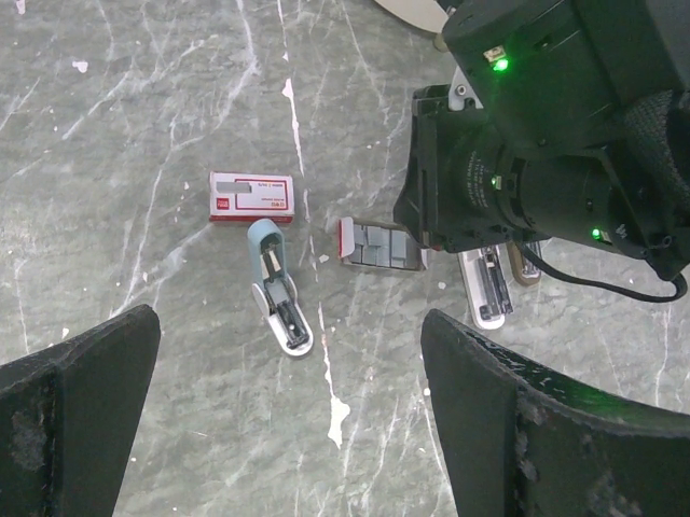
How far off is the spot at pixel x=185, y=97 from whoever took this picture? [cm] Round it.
40 cm
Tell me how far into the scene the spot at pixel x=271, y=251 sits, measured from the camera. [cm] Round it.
34 cm
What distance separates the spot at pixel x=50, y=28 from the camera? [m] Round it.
0.37 m
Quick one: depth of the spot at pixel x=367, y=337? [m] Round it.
0.39 m
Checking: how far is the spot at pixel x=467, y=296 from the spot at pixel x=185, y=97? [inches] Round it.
12 in
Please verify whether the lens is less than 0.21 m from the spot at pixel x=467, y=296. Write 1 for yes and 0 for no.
0
